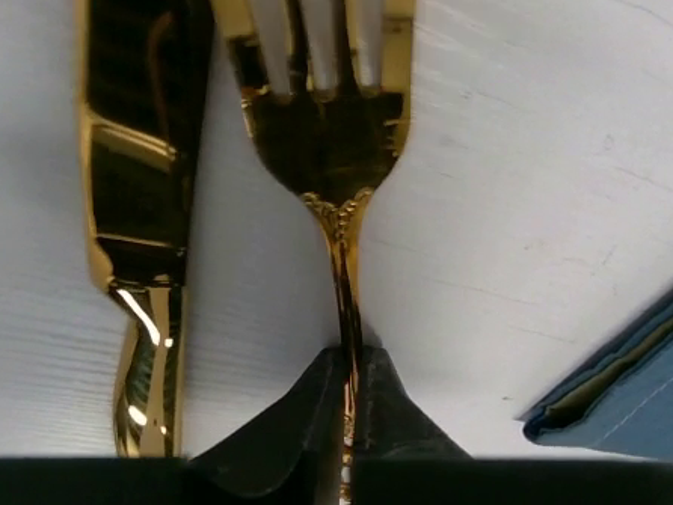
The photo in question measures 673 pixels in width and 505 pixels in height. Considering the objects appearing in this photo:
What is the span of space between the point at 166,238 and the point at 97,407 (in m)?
0.07

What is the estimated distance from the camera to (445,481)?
3.2 cm

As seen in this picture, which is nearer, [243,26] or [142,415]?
[243,26]

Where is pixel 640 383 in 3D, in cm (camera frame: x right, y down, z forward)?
(8.4, 3.6, 15.6)

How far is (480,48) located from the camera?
0.302ft

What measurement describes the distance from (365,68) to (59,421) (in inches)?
4.98

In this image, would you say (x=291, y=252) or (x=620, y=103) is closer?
(x=620, y=103)

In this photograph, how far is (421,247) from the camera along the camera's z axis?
0.399ft

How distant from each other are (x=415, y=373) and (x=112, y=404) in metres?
0.08

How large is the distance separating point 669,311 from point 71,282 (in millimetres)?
136

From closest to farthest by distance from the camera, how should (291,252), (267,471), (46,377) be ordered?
(267,471) → (291,252) → (46,377)

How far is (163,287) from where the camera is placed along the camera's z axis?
119 millimetres

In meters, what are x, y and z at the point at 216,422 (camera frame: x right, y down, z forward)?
(-0.033, 0.048, 0.164)

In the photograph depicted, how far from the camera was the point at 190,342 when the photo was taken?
0.455 ft

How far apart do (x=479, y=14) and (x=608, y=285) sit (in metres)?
0.07

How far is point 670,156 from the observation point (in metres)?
0.11

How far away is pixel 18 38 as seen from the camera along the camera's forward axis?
3.47 inches

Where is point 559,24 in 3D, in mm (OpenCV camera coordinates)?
(34, -35, 90)

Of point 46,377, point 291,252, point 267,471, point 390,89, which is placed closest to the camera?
point 267,471

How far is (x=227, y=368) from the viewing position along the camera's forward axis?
0.15 meters

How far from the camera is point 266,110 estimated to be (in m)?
0.10

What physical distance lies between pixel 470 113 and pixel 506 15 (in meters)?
0.02
